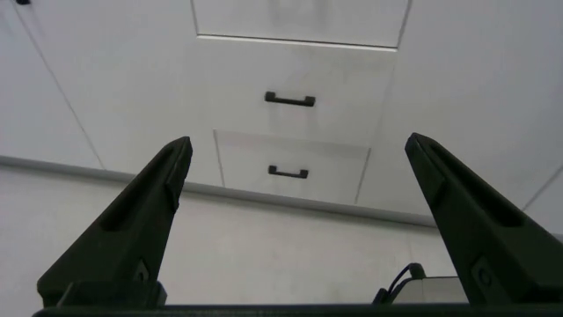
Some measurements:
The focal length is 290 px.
more distant: the spot at pixel (524, 260) or the spot at pixel (123, 106) = the spot at pixel (123, 106)
the spot at pixel (514, 237) distance from viewpoint = 7.6 centimetres
the spot at pixel (524, 260) to the spot at pixel (514, 237) dist = 0.7 centimetres
estimated depth of the spot at pixel (109, 89) = 67.6 centimetres
straight-line distance the spot at pixel (500, 253) to the spot at pixel (109, 89) = 78.4 centimetres
camera distance the spot at pixel (386, 185) minus the spot at pixel (500, 253) = 64.4 centimetres
the spot at pixel (338, 278) depth value = 74.5 centimetres
